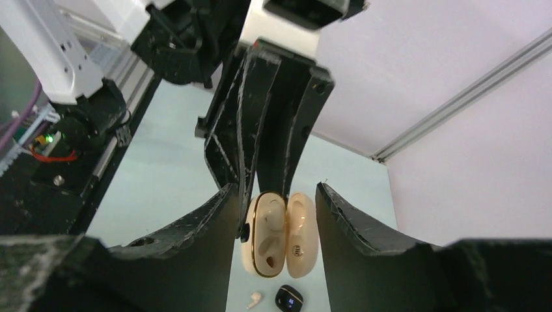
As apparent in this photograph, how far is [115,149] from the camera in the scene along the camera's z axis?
20.66 inches

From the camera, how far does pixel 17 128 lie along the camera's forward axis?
1.531 feet

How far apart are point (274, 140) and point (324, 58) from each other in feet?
1.754

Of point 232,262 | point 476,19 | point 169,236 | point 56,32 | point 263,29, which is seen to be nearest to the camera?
point 169,236

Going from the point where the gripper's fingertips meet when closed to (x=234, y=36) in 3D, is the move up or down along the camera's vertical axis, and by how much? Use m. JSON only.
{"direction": "up", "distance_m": 0.132}

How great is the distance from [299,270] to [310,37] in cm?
15.5

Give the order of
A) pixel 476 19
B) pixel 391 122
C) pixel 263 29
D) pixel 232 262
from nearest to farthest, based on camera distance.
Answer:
1. pixel 263 29
2. pixel 232 262
3. pixel 476 19
4. pixel 391 122

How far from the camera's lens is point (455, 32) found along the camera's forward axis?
0.600 meters

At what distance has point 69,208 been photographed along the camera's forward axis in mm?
438

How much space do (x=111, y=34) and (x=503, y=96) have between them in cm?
92.0

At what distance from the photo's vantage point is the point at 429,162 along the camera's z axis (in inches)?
30.14

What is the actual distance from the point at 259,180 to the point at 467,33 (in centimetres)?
64.4

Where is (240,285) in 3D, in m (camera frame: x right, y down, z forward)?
(-0.068, 0.232, 0.504)

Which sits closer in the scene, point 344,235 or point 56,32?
point 344,235

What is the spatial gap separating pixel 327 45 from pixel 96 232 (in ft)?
1.944

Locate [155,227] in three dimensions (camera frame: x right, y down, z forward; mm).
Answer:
(-215, 122, 487)

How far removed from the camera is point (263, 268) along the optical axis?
16.9 centimetres

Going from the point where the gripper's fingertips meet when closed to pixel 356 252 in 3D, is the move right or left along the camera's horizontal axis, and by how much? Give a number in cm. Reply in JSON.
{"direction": "right", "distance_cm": 2.1}

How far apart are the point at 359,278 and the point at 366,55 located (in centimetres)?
67.6

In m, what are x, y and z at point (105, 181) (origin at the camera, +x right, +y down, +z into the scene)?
(-0.304, 0.043, 0.490)

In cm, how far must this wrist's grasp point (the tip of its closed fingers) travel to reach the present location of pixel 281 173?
5.2

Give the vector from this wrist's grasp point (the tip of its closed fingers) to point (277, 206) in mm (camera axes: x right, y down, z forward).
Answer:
(0, 14, 28)

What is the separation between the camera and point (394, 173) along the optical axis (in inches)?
34.03

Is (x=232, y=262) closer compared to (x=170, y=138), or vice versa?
(x=232, y=262)

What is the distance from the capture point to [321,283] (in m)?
0.581

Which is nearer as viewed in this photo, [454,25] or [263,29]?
[263,29]

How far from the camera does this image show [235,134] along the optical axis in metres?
0.217
